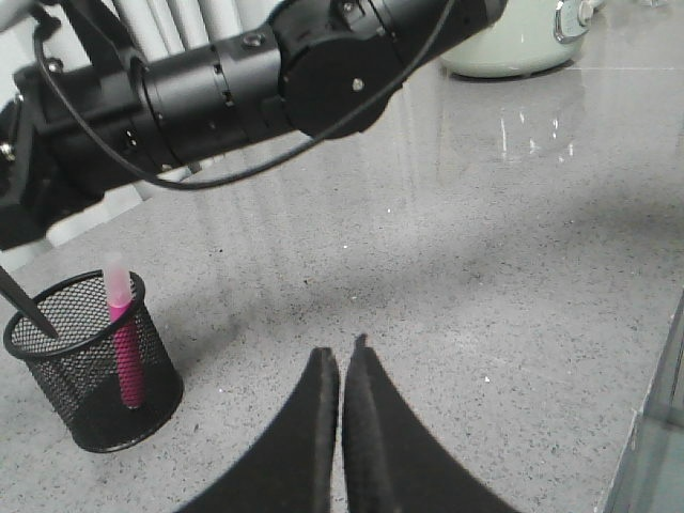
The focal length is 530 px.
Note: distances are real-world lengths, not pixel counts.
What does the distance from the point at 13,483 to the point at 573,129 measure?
68.3cm

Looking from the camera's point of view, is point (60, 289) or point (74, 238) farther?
point (74, 238)

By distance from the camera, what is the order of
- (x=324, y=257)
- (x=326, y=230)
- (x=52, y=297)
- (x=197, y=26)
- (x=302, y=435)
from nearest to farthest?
(x=302, y=435), (x=52, y=297), (x=324, y=257), (x=326, y=230), (x=197, y=26)

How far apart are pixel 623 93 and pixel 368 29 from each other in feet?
2.103

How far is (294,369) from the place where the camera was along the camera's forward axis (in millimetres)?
403

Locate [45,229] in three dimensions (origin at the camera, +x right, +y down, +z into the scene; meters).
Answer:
(-0.132, -0.003, 0.236)

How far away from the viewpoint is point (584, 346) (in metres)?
0.374

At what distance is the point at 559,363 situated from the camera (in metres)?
0.365

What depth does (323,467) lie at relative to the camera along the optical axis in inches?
2.74

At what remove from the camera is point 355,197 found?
0.631 metres

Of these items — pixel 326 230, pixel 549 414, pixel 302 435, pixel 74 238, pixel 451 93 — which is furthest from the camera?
pixel 451 93

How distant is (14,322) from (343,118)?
0.837 feet

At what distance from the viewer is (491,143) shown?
0.692 metres

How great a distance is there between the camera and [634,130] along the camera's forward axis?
2.132ft

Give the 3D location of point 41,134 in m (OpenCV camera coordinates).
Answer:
(-0.139, -0.047, 0.246)

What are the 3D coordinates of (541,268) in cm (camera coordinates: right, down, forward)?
(17.1, 2.9, 45.6)

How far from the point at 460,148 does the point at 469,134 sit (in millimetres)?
44

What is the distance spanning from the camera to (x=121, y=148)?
25.9 centimetres

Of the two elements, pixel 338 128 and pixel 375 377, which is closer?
pixel 375 377

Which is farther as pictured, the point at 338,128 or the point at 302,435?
the point at 338,128

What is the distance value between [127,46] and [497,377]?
302 mm

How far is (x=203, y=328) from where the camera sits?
46.6 cm

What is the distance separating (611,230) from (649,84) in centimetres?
40.1
